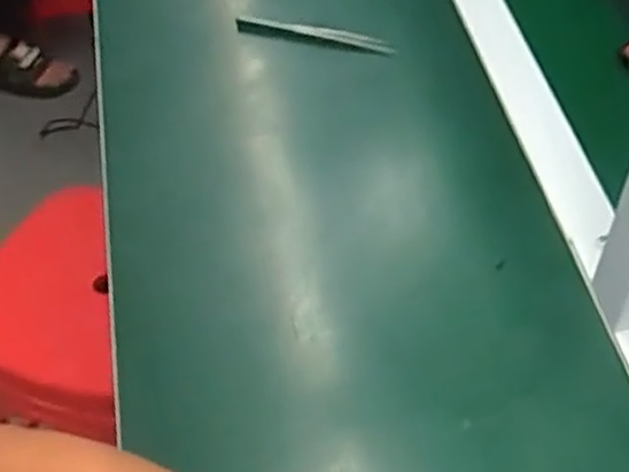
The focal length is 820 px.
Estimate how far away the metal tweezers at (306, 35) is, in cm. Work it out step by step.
Edges: (235, 21), (391, 47)
True size across the view ≈ 12.9 cm
Size in the image = √((391 - 235)² + (47 - 21)²) = 158 px
Distance = focal length · true size / size in the image = 820 · 12.9 / 158 = 66.9 cm
